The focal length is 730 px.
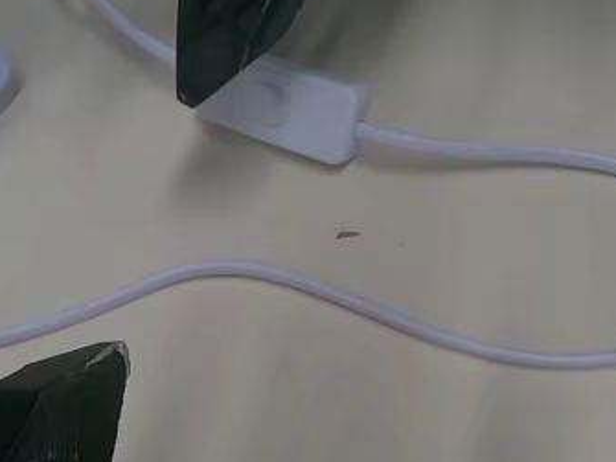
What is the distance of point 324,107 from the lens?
223mm

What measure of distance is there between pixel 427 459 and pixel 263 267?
6.9 cm

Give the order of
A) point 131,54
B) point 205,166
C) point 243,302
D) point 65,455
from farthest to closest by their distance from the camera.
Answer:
point 131,54, point 205,166, point 243,302, point 65,455

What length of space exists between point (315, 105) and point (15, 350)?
0.11 meters

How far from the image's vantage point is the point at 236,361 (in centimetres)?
18.5

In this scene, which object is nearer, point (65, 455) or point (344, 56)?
point (65, 455)

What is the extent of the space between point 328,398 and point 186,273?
2.15 inches

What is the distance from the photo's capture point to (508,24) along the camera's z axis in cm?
27.9

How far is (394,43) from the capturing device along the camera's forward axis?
10.76 inches

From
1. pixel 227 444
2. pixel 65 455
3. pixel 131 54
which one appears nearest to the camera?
pixel 65 455

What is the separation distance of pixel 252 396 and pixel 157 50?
5.78 inches

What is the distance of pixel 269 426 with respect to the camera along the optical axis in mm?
172

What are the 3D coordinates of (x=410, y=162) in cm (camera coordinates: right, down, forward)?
(3.2, -2.1, 23.1)

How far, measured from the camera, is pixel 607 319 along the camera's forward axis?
0.19 metres

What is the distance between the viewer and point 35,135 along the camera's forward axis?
0.818ft

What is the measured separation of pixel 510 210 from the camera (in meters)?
0.22

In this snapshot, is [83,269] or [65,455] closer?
[65,455]

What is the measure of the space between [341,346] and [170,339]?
0.148 feet

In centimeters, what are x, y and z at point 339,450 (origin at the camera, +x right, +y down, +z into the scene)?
(0.7, 5.2, 16.7)

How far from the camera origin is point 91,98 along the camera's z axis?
0.26 m

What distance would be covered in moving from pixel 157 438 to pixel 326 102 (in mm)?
110

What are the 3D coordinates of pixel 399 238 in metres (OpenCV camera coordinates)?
(0.027, 0.002, 0.210)

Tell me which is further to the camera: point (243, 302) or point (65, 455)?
point (243, 302)
